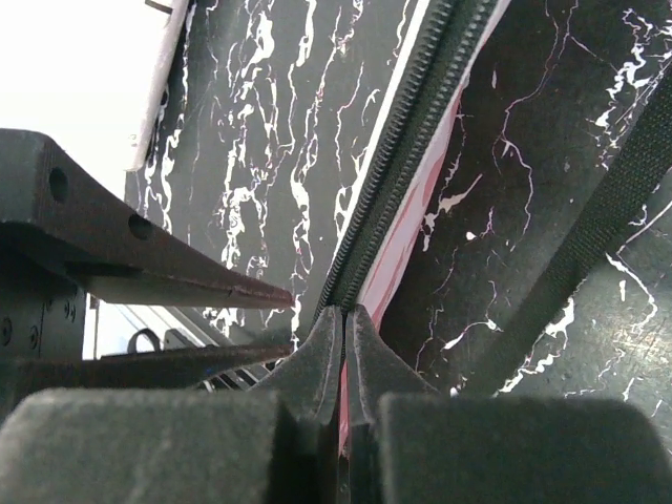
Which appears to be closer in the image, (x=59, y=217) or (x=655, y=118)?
(x=59, y=217)

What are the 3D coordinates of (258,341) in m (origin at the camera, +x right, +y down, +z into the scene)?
(-0.075, 0.088, 0.445)

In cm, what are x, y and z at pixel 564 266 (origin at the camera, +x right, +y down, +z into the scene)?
(12.9, 0.8, 25.2)

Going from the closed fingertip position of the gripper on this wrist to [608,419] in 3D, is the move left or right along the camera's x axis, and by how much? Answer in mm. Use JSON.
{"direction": "right", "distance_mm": 17}

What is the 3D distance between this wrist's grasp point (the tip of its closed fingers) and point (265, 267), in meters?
0.287

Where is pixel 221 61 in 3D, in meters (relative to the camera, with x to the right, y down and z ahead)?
(-0.111, -0.185, 0.444)

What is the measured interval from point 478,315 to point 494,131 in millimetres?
115

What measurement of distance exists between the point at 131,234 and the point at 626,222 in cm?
23.2

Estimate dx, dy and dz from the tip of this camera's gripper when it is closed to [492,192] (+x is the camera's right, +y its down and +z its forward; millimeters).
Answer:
(93, -58, 127)

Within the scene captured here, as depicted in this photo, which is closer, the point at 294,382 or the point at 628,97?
the point at 294,382

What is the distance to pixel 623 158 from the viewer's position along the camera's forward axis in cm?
22.8

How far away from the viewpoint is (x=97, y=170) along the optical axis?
24.78 inches

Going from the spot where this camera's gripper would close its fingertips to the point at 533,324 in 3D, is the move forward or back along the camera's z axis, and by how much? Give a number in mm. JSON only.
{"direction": "forward", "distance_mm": 117}

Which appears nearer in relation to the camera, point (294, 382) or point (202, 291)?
point (294, 382)

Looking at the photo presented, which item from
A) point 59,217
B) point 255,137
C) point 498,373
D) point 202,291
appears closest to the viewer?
point 59,217

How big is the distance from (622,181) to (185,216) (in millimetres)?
425

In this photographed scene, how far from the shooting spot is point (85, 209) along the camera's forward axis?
114 mm

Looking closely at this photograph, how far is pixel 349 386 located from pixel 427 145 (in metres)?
0.067

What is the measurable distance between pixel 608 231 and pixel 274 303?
7.05 inches

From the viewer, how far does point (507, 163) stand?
0.268 m

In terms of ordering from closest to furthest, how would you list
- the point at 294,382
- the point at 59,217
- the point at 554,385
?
1. the point at 294,382
2. the point at 59,217
3. the point at 554,385

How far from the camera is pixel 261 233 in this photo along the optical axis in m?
0.426

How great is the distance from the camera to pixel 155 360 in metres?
0.133

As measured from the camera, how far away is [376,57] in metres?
0.323

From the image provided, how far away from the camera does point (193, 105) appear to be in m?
0.481

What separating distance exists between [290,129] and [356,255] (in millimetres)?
281

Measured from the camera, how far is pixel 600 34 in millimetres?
230
